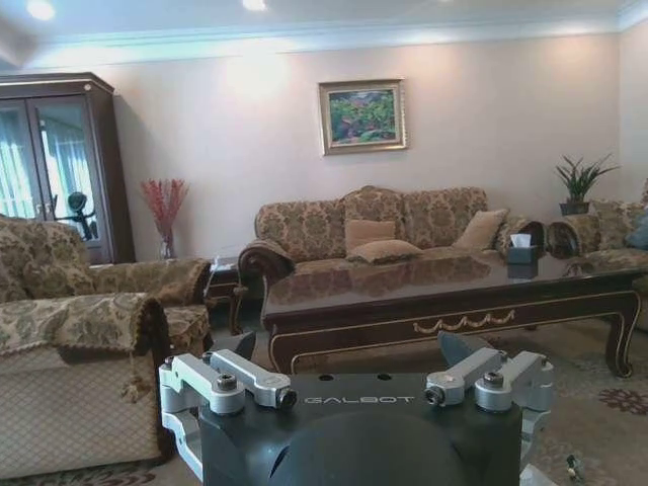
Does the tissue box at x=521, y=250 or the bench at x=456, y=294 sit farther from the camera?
tissue box

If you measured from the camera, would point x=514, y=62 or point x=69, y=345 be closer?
point x=69, y=345

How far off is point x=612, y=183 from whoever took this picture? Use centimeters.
407

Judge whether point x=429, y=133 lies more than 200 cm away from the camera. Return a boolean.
True

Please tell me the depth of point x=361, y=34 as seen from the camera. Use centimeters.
368

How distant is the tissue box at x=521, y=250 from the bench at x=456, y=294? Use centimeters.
68

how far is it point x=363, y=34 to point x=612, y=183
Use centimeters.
293

